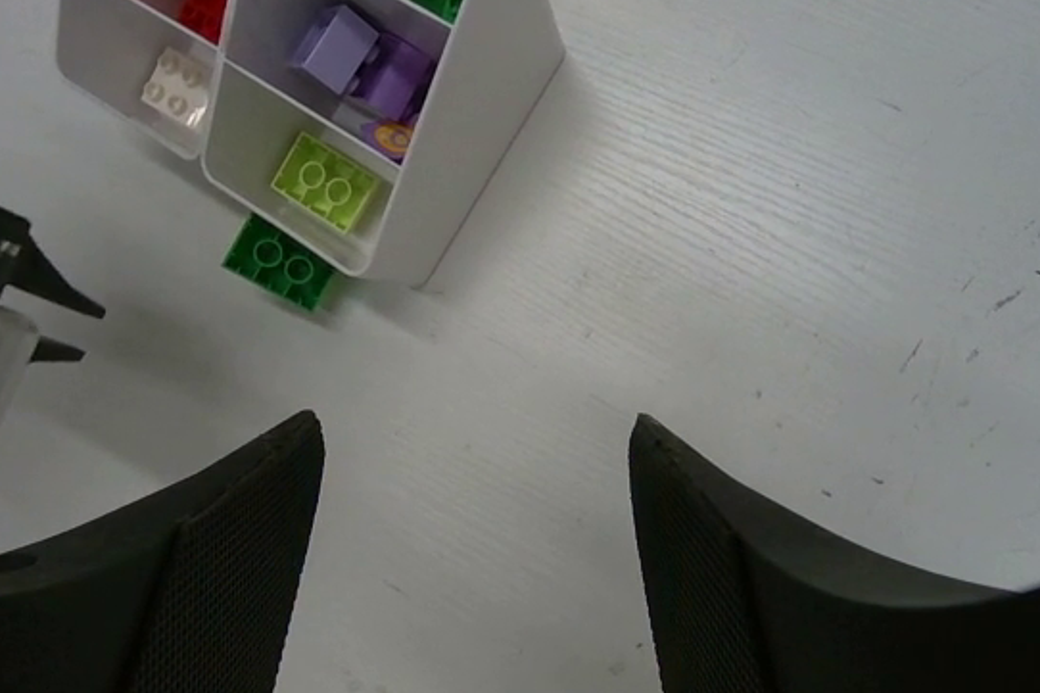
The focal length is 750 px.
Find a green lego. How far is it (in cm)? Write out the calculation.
Position in the image: (286, 271)
Edge pixels: (234, 239), (328, 295)
Span in the image = √((328 − 234)² + (295 − 239)²) = 109 px
Physical span ≈ 5.0 cm
Depth = focal length × physical span ÷ span in the image = 750 × 5.0 ÷ 109 = 34.4 cm
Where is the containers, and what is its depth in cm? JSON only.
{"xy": [467, 87], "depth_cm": 28.6}
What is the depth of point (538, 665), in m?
0.359
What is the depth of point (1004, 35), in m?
0.319
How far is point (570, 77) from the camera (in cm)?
36.3
